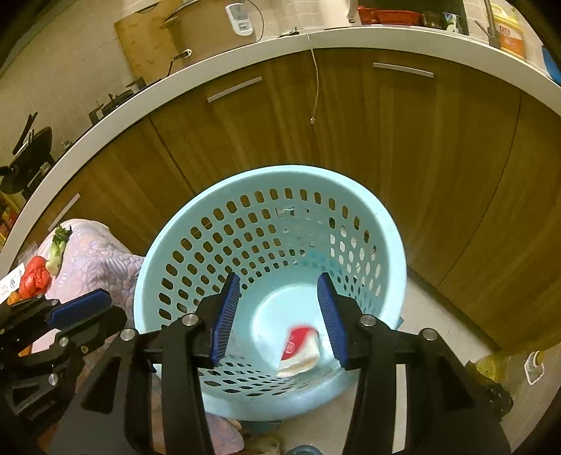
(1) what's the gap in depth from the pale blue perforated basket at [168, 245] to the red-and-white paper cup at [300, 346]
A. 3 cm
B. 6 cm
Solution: B
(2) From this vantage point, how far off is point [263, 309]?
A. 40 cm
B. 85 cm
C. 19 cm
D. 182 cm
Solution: A
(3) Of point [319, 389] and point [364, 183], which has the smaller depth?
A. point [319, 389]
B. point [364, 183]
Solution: A
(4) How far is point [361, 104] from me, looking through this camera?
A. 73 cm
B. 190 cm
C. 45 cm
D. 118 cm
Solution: C
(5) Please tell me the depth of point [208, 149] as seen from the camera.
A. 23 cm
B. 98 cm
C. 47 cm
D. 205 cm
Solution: C
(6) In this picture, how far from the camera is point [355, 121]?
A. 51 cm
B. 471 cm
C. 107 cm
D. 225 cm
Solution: A
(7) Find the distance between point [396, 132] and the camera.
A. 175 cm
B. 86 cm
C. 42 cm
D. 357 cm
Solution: C
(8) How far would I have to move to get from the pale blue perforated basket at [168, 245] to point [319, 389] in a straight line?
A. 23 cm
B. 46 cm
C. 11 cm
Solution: A
